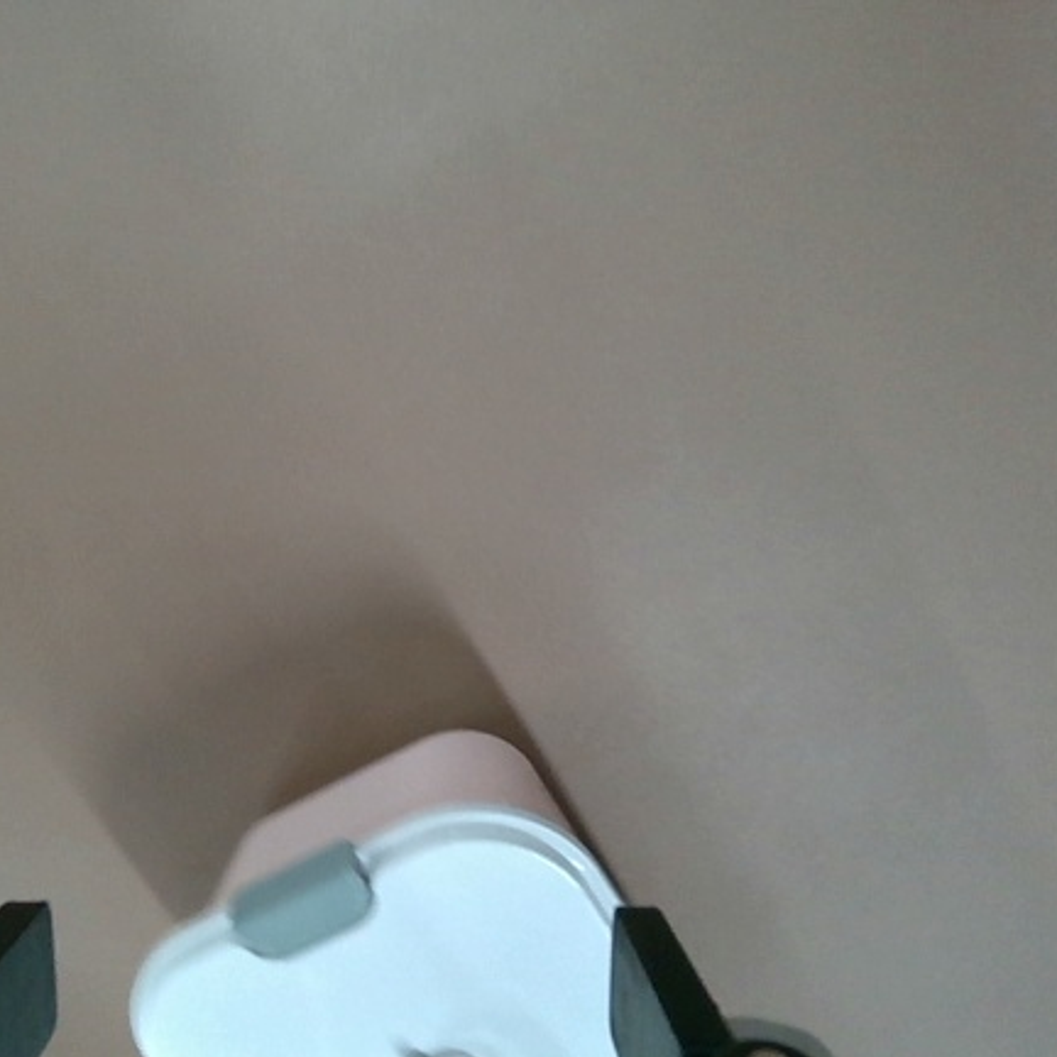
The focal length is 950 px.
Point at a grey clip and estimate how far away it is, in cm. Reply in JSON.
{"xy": [307, 891], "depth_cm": 40.5}
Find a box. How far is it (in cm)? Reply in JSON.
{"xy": [424, 1026], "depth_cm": 43.4}
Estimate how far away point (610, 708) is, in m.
0.55
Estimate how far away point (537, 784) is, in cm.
50.9
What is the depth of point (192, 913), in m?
0.60
